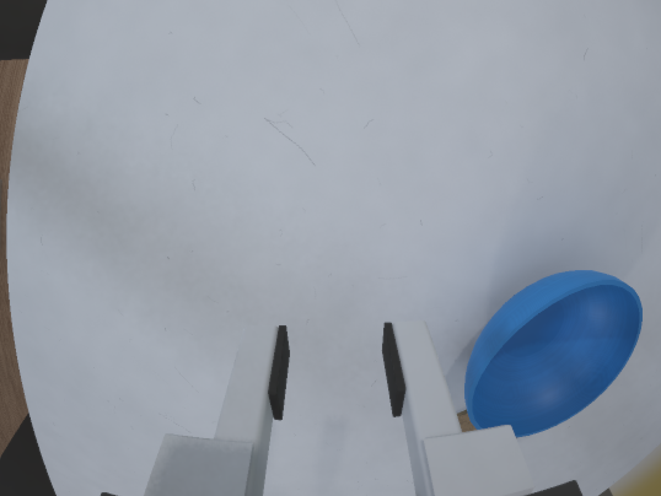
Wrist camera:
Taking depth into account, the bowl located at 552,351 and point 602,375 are 4.6cm apart.
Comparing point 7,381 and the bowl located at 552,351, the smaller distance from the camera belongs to the bowl located at 552,351.
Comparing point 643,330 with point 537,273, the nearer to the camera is point 537,273.
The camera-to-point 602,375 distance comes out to 20.0cm.
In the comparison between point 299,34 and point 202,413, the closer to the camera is point 299,34.
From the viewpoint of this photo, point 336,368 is 23.3cm away.
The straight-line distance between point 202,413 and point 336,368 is 12.1cm.
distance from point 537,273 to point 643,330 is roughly 17.3cm
